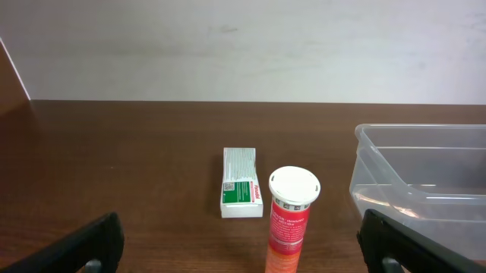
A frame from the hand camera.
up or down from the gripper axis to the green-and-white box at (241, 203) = down
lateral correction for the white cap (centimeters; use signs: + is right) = +3.4
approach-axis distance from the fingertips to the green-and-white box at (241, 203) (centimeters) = 15.8
